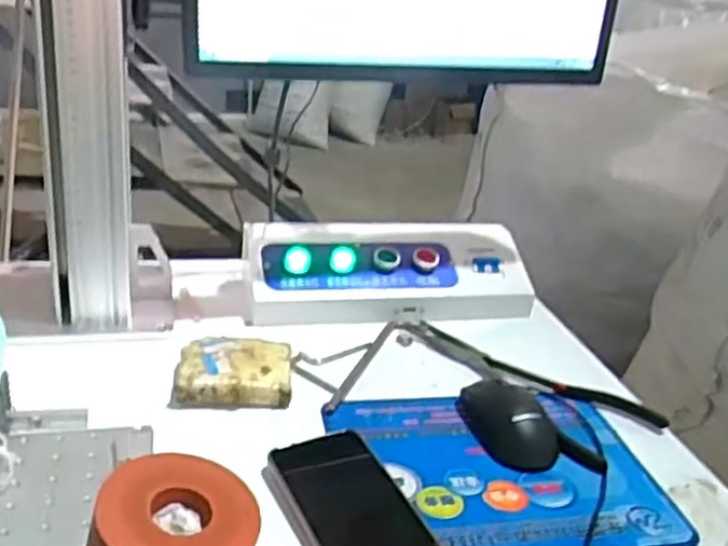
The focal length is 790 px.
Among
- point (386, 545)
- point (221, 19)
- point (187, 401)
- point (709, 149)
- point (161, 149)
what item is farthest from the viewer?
point (161, 149)

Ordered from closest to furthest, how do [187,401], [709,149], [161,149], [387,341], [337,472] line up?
[337,472] → [187,401] → [387,341] → [709,149] → [161,149]

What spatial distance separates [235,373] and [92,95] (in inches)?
10.59

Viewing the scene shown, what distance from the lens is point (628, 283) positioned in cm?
117.3

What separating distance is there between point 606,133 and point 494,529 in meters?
0.719

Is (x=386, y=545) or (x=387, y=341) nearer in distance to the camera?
(x=386, y=545)

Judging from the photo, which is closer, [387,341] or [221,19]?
[387,341]

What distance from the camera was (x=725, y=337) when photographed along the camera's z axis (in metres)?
0.799

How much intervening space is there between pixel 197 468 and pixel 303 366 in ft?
0.805

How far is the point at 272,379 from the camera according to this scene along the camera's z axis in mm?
680

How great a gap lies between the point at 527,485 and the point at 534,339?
0.915 feet

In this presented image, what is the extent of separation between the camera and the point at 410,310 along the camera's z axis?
0.841 m

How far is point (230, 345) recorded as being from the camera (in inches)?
27.99

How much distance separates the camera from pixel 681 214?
1.072 metres

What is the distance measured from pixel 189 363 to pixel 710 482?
44.7 centimetres

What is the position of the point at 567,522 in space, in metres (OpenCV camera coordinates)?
(0.149, 0.183, 0.571)

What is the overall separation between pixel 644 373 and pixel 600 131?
356 millimetres

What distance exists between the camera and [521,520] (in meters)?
0.572

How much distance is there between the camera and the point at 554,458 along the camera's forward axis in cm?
63.6

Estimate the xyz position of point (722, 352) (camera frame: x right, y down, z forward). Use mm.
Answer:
(373, 83, 808)

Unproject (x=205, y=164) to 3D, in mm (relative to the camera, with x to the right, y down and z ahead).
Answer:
(-424, -290, 2116)

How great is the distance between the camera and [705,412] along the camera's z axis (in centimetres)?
85.9
